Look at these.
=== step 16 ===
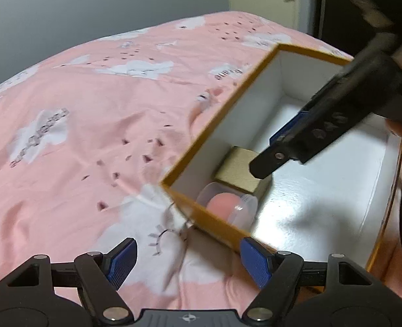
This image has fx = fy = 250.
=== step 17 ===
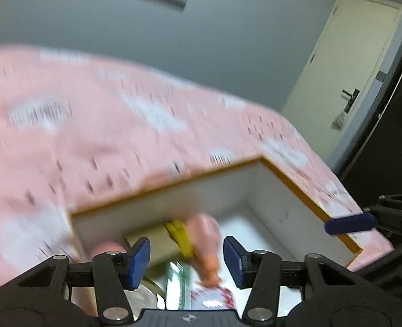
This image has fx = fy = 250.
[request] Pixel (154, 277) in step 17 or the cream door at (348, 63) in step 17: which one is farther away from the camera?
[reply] cream door at (348, 63) in step 17
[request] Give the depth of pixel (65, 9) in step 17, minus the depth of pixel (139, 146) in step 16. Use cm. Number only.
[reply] 106.3
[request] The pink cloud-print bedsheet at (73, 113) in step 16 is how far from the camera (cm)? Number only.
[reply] 46.8
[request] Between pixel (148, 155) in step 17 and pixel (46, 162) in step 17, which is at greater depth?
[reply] pixel (148, 155) in step 17
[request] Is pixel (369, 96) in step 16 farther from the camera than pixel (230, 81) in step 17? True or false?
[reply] false
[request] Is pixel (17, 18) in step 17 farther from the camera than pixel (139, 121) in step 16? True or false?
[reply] true
